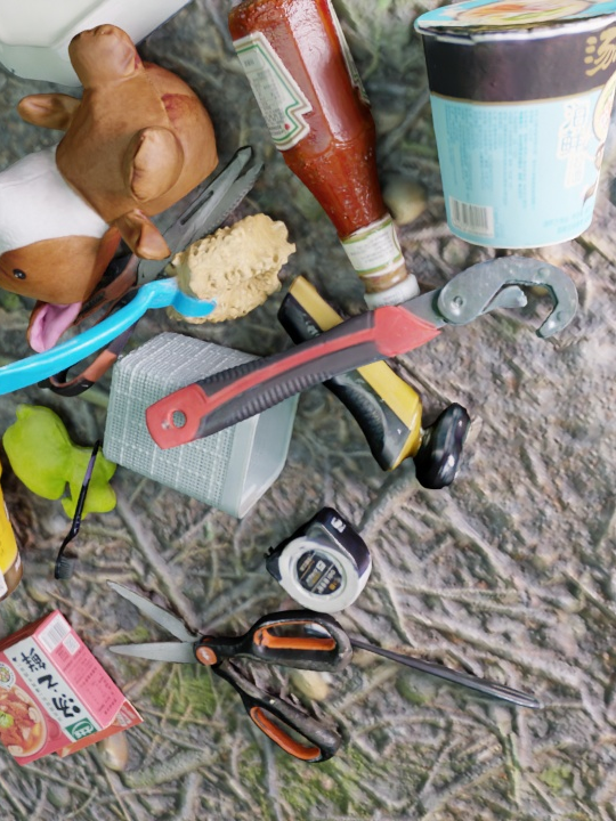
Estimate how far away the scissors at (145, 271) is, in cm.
72.1
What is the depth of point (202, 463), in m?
0.679
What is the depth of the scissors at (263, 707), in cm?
83.0
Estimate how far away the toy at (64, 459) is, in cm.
82.2
